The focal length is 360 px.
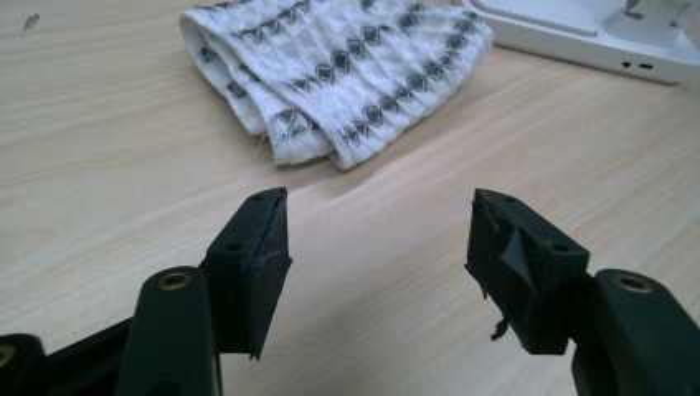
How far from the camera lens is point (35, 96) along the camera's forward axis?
171mm

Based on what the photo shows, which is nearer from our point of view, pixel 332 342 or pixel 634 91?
pixel 332 342

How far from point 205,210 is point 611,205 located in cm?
19.5

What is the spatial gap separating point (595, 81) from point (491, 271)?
0.22 metres

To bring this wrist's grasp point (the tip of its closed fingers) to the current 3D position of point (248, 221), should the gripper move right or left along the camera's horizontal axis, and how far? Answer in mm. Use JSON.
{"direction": "left", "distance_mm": 33}

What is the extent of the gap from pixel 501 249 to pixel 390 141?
97 millimetres

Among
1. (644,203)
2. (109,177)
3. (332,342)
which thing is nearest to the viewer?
(332,342)

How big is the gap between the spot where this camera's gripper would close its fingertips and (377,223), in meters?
0.04

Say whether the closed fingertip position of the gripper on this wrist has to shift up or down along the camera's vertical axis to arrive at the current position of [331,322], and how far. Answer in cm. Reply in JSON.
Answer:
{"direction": "down", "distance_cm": 3.8}

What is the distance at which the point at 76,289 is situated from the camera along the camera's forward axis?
12.5 centimetres

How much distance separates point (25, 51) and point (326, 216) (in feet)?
0.60

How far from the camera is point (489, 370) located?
12.8 cm

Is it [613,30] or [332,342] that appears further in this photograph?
[613,30]

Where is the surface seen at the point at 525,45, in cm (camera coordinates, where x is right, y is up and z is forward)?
(12.0, 10.4, 24.3)

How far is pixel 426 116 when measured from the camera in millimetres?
199

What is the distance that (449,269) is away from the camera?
14.9cm

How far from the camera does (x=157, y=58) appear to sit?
197mm

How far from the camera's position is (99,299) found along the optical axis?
12.4 centimetres

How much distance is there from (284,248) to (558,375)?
11.2cm

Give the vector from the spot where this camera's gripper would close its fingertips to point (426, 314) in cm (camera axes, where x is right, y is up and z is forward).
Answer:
(2.0, -3.7, 2.3)

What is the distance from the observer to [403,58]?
0.589ft

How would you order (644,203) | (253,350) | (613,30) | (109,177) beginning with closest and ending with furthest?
(253,350)
(109,177)
(644,203)
(613,30)

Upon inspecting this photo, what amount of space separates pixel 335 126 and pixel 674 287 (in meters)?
0.17

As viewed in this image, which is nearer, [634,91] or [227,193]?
[227,193]

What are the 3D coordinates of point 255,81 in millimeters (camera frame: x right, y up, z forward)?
(-43, 52, 160)

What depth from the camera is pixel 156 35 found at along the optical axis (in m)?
0.21

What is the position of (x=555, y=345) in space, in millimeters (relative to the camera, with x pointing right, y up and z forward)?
(43, -31, 74)
